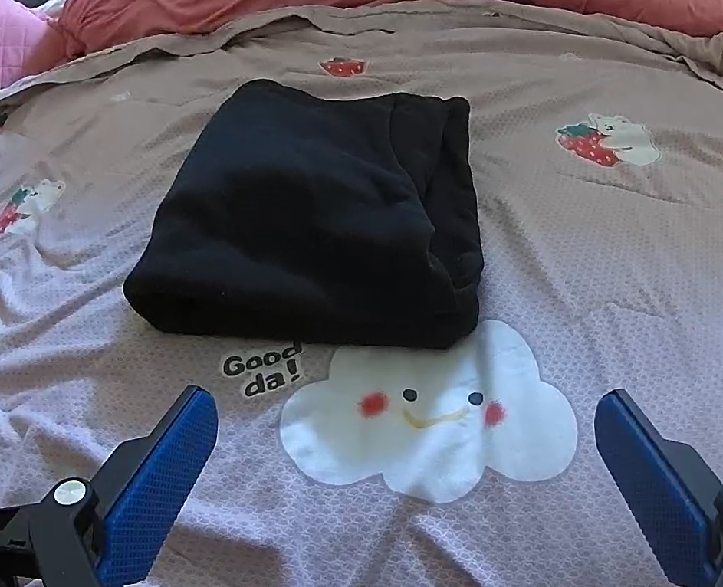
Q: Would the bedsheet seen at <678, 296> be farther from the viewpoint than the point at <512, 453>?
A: yes
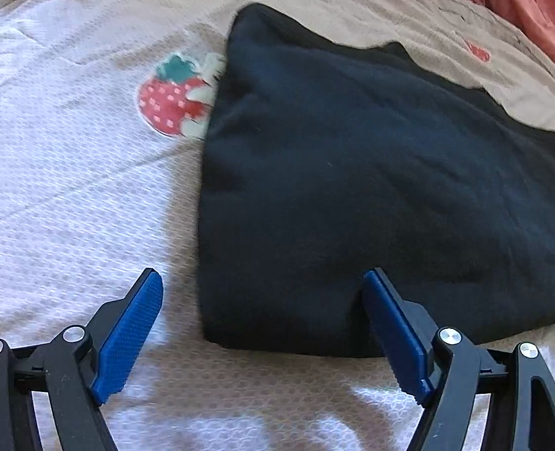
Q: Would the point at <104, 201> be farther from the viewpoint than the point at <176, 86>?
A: no
